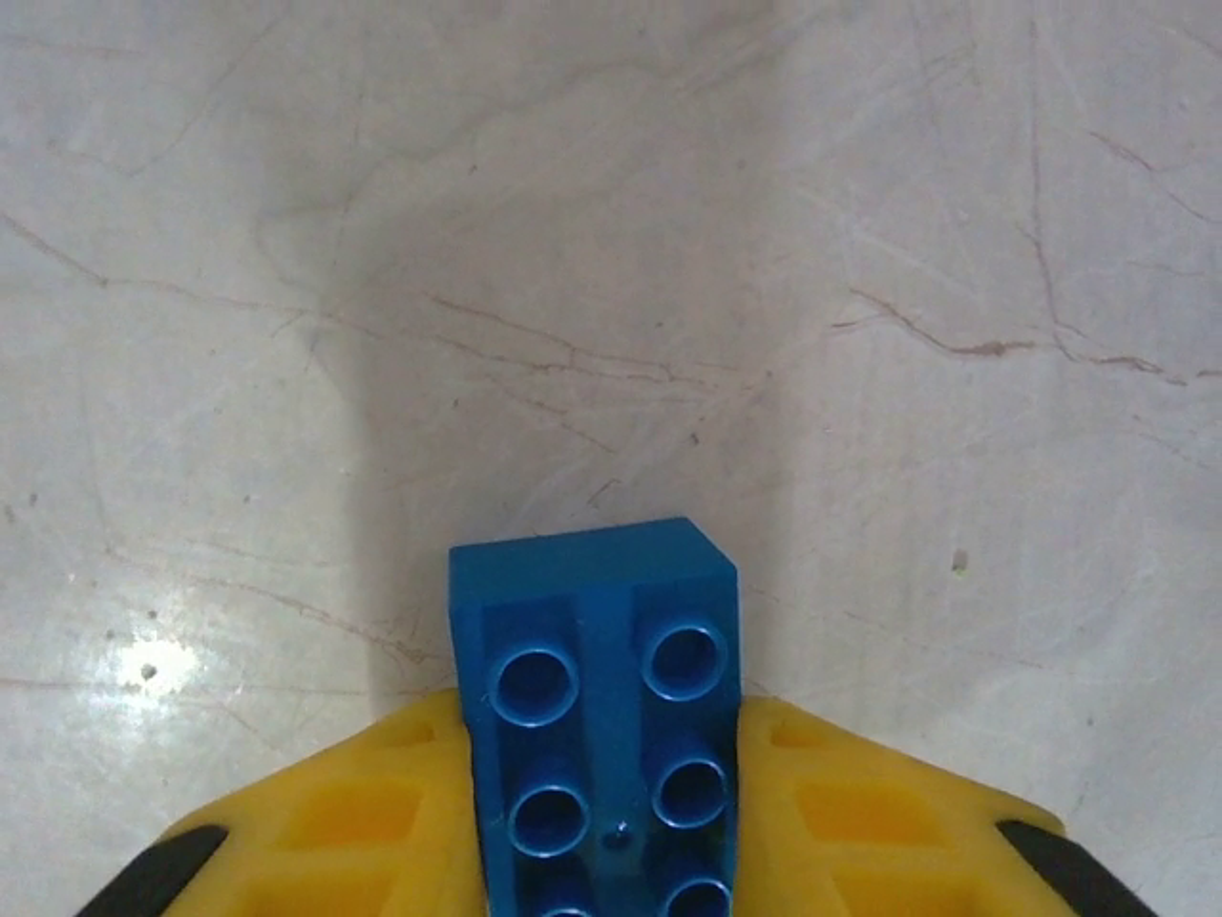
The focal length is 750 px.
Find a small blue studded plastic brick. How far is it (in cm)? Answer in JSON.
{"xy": [596, 639], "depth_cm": 8.1}
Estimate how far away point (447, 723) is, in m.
0.083
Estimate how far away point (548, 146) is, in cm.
8.7
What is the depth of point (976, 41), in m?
0.094
